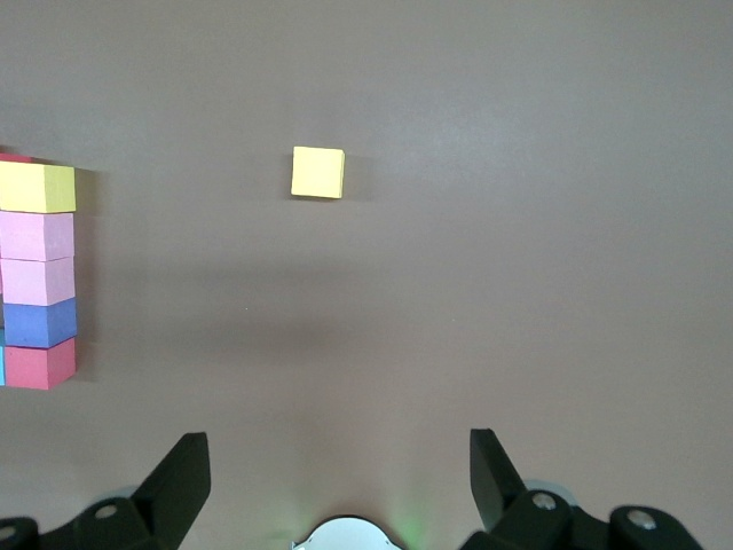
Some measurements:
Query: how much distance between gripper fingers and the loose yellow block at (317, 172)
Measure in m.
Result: 0.444
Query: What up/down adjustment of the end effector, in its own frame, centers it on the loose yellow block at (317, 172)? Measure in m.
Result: 0.145 up
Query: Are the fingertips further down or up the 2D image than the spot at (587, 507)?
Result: up
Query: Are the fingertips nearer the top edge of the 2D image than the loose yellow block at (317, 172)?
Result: no
